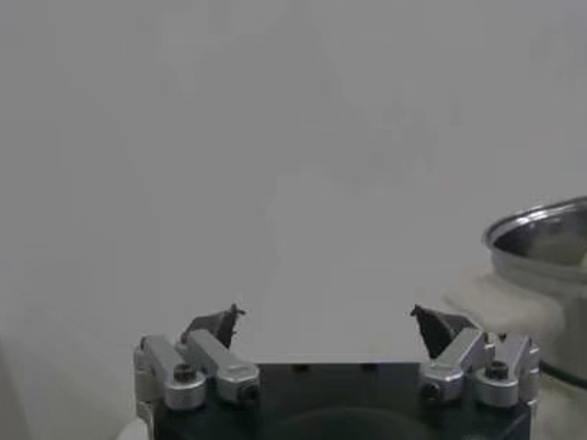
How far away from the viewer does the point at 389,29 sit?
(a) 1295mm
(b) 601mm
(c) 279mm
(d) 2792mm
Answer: b
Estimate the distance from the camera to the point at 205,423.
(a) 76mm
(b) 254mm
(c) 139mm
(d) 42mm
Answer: c
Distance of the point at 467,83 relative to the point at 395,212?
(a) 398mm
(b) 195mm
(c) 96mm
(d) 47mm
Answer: b
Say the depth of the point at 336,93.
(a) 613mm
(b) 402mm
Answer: a
